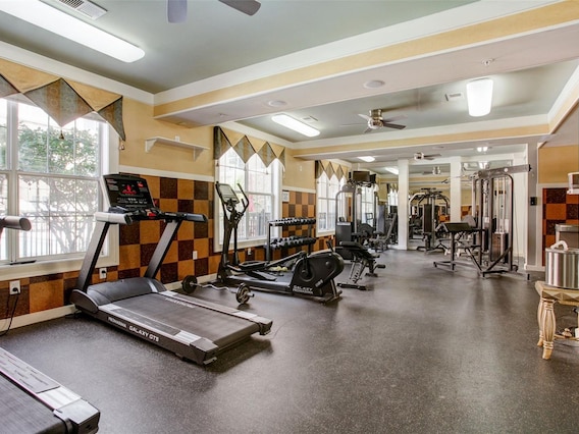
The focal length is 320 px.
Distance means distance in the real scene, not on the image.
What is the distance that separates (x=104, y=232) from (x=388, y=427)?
10.1 feet

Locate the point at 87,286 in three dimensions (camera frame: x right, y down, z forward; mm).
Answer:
(-2153, 743, 3476)

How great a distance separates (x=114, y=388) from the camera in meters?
2.17

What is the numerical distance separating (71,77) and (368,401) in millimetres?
4323

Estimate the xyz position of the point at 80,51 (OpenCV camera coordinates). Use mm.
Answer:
(-2136, -1691, 3331)

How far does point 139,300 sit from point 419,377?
2892 mm

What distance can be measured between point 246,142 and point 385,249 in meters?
5.73

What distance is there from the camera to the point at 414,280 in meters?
5.51

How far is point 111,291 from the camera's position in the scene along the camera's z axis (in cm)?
357

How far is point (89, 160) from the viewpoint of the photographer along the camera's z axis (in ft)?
12.9

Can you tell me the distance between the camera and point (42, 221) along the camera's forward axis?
11.6 ft

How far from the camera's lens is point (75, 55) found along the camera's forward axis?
3.42 metres

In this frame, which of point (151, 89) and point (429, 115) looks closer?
point (151, 89)

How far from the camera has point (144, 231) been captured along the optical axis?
4.38 m

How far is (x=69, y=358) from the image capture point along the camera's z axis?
2603 mm

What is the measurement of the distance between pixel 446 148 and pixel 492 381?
5345 mm

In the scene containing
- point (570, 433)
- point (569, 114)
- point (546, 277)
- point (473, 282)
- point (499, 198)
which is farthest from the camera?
point (499, 198)

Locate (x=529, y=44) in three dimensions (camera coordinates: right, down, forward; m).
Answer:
(1.85, -1.33, 2.47)

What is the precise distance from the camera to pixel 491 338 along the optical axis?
3.00 metres

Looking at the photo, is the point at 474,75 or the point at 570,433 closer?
the point at 570,433

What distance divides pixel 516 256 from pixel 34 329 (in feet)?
34.2

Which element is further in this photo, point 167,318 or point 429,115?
point 429,115

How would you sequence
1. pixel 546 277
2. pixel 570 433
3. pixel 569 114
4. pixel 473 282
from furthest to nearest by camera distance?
pixel 473 282, pixel 569 114, pixel 546 277, pixel 570 433
